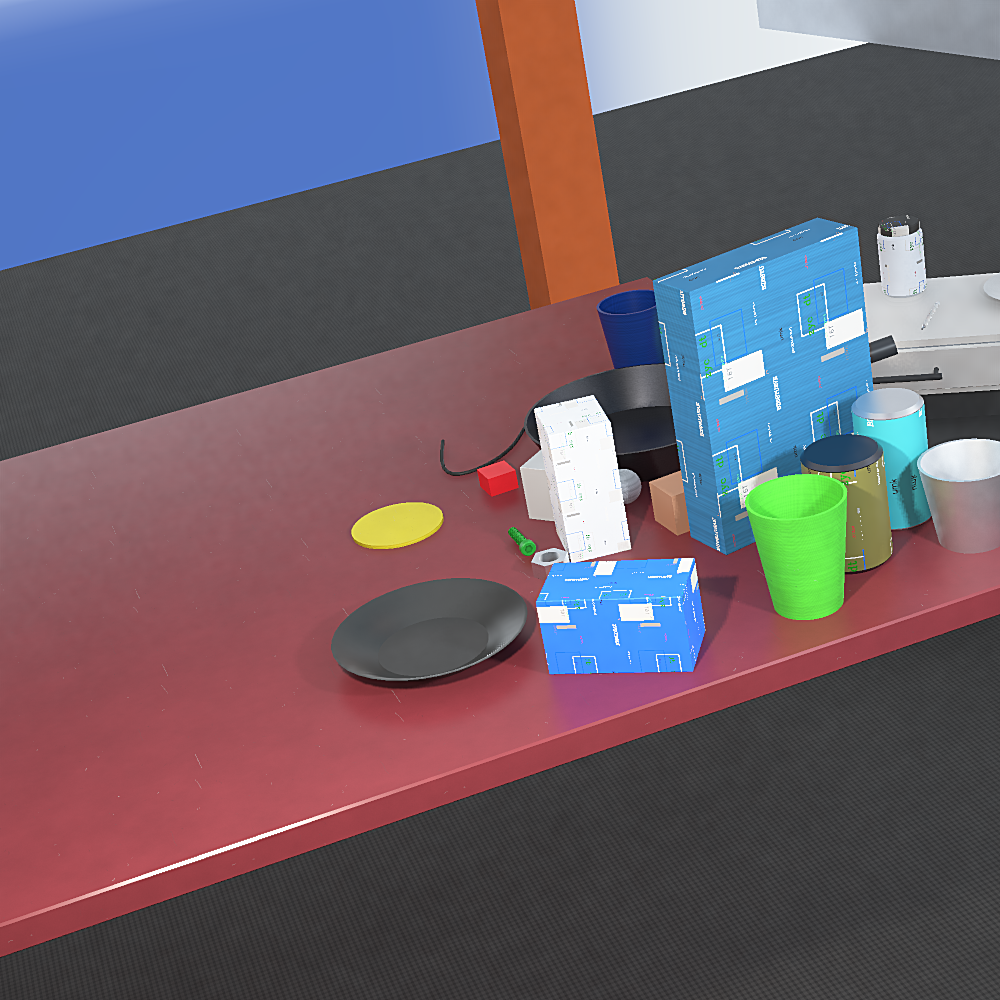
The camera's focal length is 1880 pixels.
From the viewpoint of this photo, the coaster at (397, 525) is 6.4 ft away.
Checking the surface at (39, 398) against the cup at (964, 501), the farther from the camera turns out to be the surface at (39, 398).
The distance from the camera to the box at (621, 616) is 5.2 ft.
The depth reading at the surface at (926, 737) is 9.1 ft.
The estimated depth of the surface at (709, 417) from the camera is 5.7 ft.
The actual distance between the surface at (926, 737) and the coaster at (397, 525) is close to 3.8 ft.
